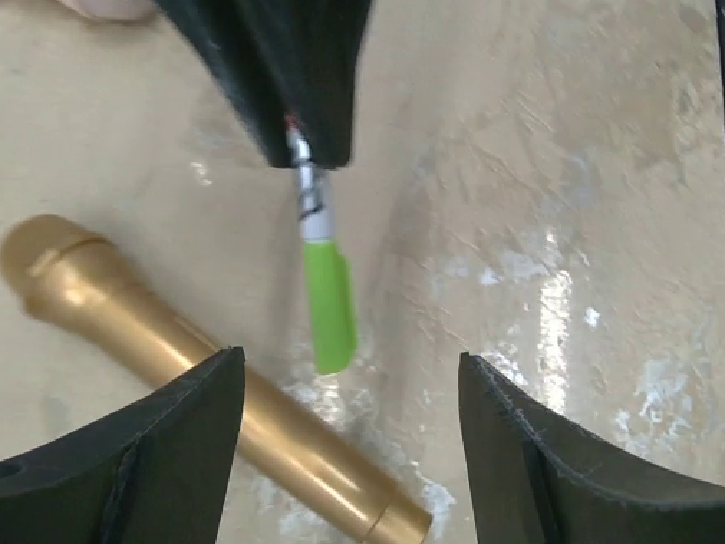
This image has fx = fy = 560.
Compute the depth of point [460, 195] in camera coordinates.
11.6 in
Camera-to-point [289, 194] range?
12.0 in
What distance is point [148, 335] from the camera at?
9.9 in
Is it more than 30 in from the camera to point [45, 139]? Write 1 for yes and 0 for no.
0
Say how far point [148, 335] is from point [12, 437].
3.8 in
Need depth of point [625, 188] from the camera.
11.4 in
